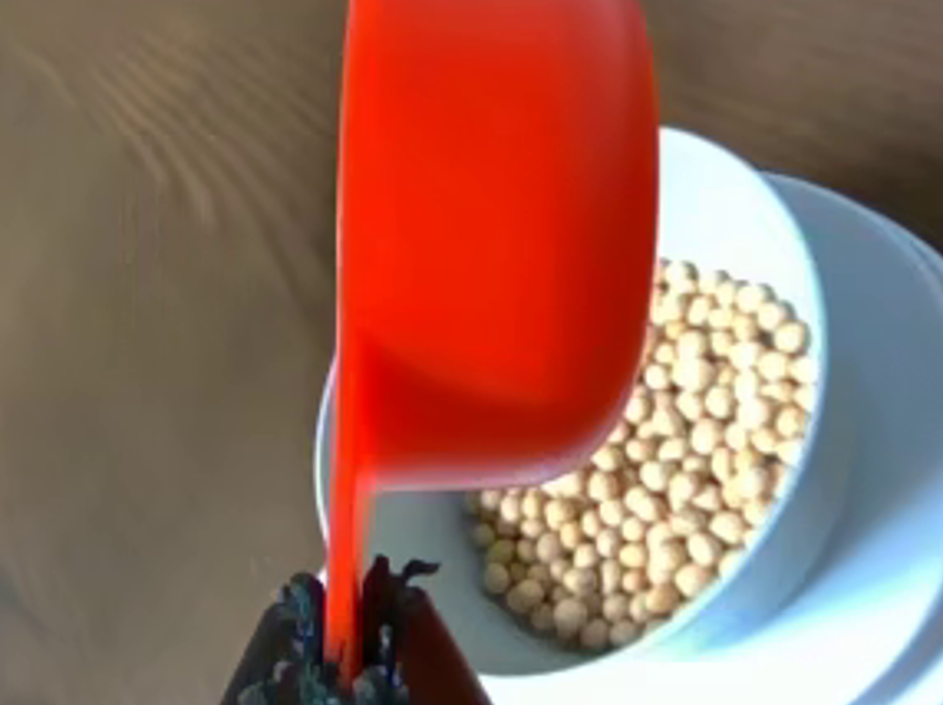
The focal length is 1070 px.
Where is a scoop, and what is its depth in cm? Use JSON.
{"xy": [502, 97], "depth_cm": 9.7}
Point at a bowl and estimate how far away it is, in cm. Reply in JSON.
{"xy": [730, 228], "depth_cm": 22.6}
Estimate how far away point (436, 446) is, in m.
0.10
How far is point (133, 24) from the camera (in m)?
0.67
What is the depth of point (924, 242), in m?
0.26
